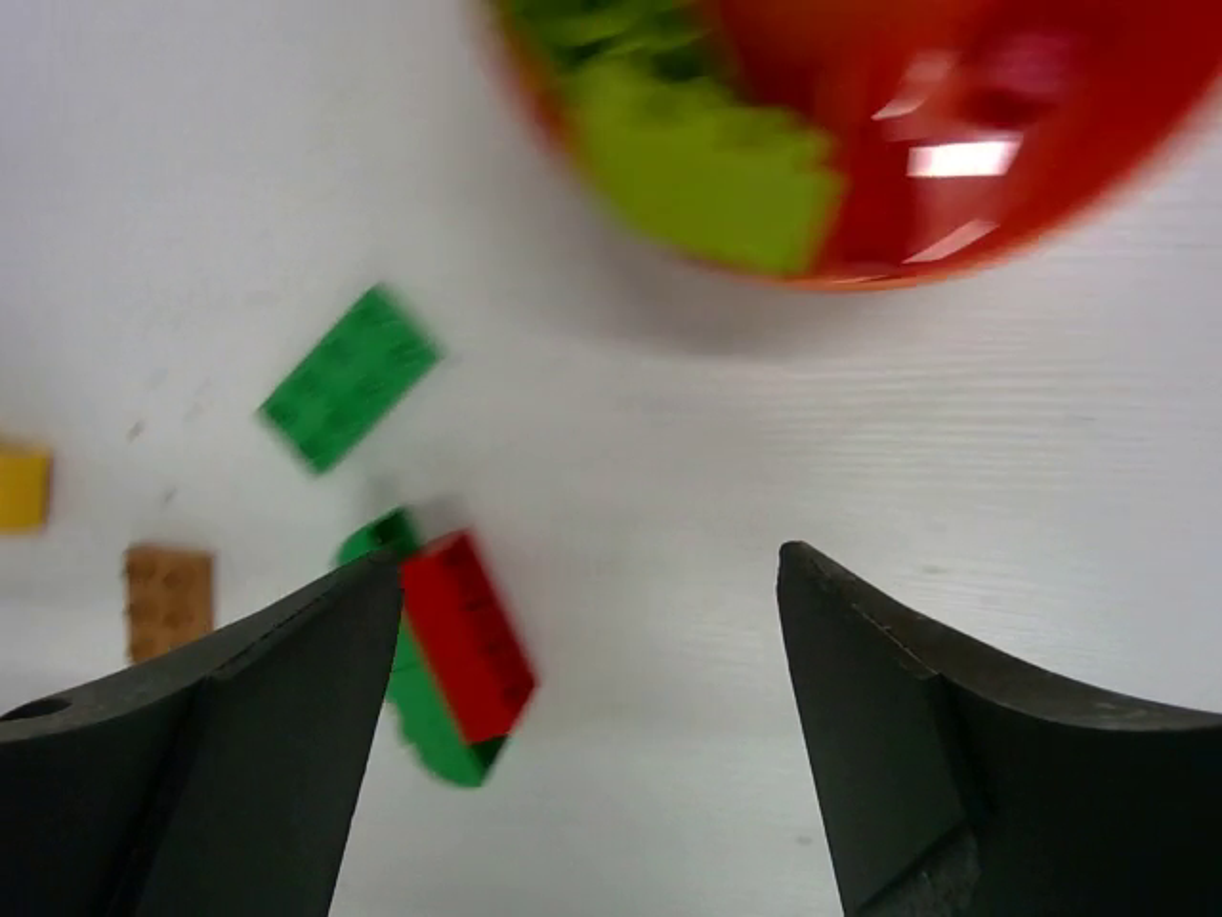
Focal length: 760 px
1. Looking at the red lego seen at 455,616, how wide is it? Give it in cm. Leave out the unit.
3.1
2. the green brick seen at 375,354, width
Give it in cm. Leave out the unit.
3.2
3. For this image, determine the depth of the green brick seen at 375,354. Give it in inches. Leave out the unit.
9.8
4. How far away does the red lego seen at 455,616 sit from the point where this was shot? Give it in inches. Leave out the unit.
9.4
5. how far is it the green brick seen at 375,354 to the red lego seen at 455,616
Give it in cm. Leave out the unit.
9.0
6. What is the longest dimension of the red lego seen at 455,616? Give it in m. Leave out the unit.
0.066
